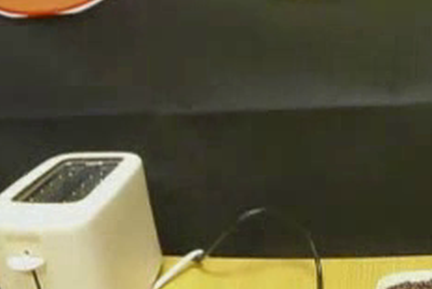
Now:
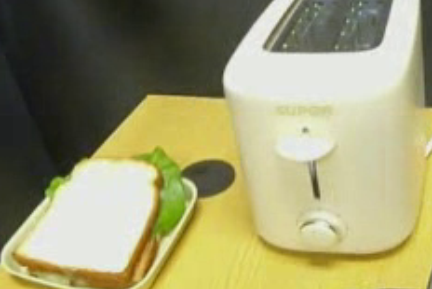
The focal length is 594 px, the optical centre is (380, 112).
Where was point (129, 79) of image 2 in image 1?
out of view
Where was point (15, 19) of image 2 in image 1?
out of view
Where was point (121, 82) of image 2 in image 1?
out of view
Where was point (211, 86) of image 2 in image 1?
hidden
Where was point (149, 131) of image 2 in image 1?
out of view
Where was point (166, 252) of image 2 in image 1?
out of view
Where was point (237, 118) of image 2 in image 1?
out of view
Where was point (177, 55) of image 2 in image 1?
out of view
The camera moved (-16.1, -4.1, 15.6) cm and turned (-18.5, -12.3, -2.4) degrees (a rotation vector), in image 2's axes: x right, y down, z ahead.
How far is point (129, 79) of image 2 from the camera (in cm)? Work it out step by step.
In image 1: out of view, so can't triangulate
Estimated depth ≈ 70.1 cm
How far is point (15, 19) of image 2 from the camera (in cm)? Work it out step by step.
In image 1: out of view, so can't triangulate
Estimated depth ≈ 62.2 cm
